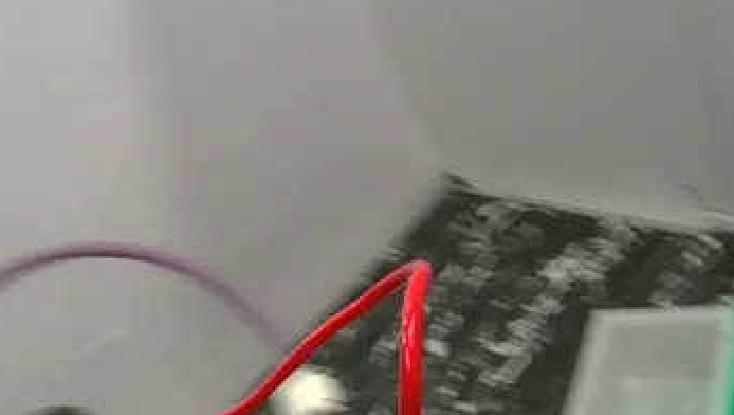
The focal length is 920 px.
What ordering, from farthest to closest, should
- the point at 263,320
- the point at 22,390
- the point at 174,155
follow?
the point at 263,320, the point at 174,155, the point at 22,390

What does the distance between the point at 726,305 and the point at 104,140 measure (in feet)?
2.008

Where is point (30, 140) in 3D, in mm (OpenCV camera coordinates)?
(-301, -57, 877)

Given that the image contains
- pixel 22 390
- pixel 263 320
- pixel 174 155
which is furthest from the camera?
pixel 263 320

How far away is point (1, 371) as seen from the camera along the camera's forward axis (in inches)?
34.92

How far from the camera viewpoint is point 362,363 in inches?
38.36

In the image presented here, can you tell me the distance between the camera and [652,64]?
0.872m

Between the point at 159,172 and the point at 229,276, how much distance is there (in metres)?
0.143

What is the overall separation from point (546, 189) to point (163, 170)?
1.413ft

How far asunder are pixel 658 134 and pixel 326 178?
0.390 meters

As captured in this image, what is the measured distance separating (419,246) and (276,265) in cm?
17.2

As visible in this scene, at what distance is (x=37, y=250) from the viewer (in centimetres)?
89.5

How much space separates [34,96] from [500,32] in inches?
18.12

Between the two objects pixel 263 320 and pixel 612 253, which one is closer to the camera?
pixel 612 253

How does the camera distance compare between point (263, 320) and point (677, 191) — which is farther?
point (263, 320)

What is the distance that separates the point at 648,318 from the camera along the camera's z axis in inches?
29.36

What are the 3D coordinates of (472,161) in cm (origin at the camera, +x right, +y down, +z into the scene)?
(13.4, -5.5, 115.4)

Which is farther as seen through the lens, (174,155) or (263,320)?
(263,320)

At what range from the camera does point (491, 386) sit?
86.8 cm

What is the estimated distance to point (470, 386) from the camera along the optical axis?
2.886 feet

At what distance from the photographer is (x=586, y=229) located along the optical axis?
0.997m

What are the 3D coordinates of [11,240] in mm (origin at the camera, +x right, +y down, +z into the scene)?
(-323, 33, 879)

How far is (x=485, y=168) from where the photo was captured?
3.769 ft
